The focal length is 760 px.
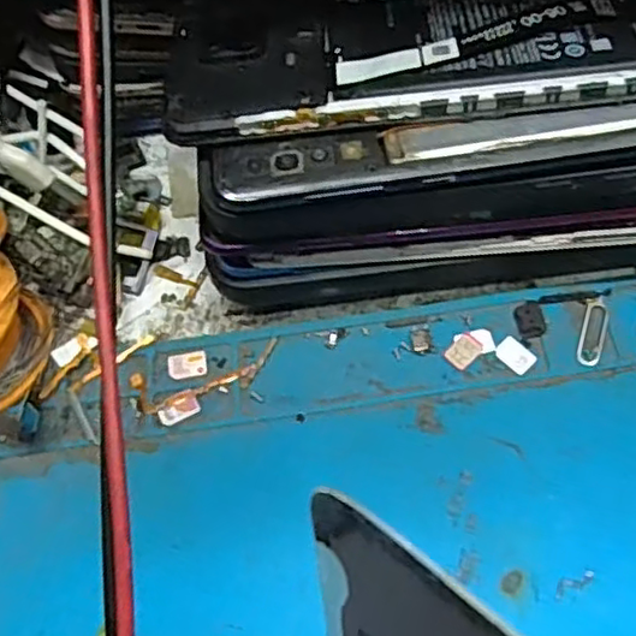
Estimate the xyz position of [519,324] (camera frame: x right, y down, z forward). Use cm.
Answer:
(6.9, 0.2, 25.3)

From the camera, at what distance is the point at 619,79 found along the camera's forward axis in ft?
0.655

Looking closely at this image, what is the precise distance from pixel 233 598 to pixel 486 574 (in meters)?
0.071

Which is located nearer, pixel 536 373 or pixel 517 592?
pixel 517 592

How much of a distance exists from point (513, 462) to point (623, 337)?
59mm

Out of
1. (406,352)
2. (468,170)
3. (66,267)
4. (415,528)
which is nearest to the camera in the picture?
(468,170)

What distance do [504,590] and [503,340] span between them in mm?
79

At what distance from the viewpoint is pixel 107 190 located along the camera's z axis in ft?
0.600

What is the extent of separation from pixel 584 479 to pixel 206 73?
0.540ft

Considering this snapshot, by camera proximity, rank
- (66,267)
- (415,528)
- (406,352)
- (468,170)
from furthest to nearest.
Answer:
1. (66,267)
2. (406,352)
3. (415,528)
4. (468,170)

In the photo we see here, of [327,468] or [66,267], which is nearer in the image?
[327,468]

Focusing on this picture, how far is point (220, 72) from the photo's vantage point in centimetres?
22.0

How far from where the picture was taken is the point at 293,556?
8.83 inches

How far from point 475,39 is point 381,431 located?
121 mm

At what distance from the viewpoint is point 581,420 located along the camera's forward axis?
0.235 meters

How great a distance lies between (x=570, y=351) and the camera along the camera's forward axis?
24.7 centimetres

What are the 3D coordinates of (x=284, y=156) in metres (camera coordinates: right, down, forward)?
(-0.009, -0.044, 0.210)

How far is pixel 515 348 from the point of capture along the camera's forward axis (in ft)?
0.817

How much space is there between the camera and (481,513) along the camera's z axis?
22.4cm

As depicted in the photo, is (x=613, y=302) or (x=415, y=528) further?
(x=613, y=302)

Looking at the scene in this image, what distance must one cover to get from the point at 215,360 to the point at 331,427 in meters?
0.046

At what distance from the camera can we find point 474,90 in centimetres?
20.4

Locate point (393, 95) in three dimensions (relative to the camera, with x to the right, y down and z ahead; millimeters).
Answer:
(21, -61, 206)
